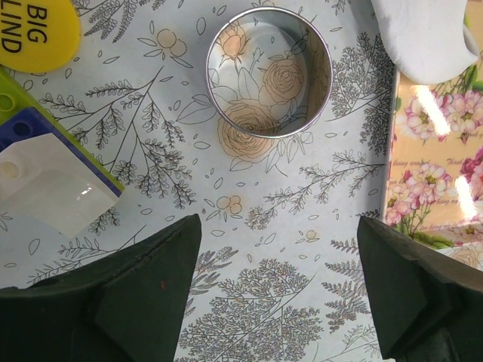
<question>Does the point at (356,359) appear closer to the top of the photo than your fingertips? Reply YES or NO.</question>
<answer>NO.</answer>
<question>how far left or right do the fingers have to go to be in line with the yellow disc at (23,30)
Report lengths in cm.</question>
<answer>Approximately 13.1 cm left.</answer>
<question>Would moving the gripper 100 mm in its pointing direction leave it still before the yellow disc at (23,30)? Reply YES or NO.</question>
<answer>NO</answer>
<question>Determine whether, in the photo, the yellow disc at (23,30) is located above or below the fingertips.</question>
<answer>The yellow disc at (23,30) appears above the fingertips in the photo.</answer>
